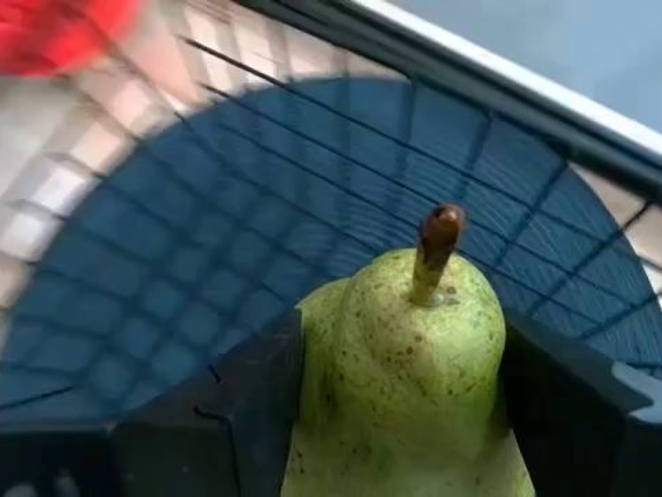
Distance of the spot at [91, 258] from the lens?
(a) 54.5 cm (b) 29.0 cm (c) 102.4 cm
(b)
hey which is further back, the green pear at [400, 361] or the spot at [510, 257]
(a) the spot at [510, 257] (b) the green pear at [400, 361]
(a)
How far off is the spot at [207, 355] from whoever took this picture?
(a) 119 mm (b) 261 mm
(b)
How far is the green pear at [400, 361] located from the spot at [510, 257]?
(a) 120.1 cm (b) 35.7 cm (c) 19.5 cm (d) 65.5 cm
(c)
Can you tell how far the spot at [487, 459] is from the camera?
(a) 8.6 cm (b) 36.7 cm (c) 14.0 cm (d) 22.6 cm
(a)
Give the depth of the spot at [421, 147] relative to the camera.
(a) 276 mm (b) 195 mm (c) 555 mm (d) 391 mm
(a)
